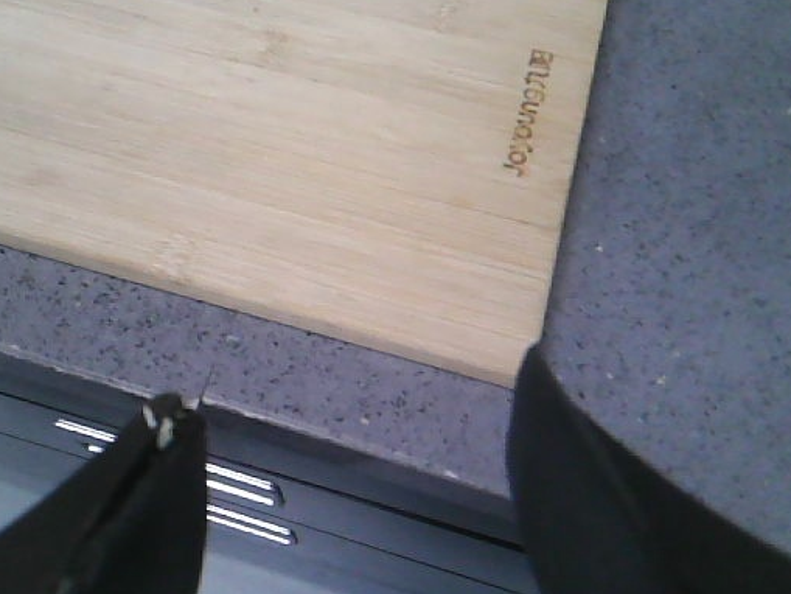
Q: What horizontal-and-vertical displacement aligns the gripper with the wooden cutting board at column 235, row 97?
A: 5.0 centimetres to the left, 0.9 centimetres up.
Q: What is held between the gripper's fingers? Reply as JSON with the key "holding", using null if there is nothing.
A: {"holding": null}
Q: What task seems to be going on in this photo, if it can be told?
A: No clear task can be made out, though the gripper is positioned near the edge of a kitchen-style counter.
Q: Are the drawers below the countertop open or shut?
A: The drawers appear to be shut.
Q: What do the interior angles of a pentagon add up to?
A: The interior angles of a pentagon add up to 540 degrees.
